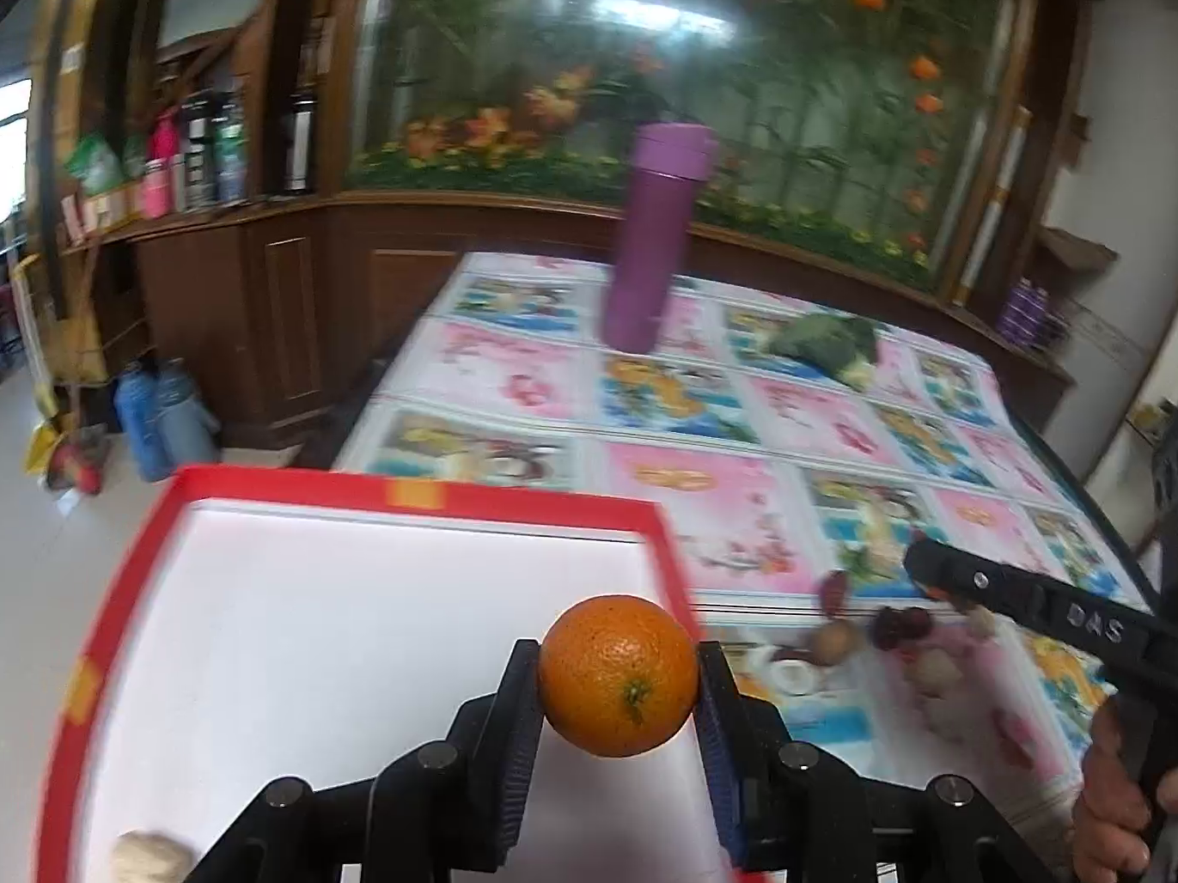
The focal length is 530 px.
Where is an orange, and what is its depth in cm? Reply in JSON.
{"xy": [616, 663], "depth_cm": 9.9}
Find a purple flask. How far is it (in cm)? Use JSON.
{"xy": [674, 155], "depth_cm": 35.5}
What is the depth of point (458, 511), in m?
0.256
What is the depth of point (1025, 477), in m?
0.497
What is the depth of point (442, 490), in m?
0.249
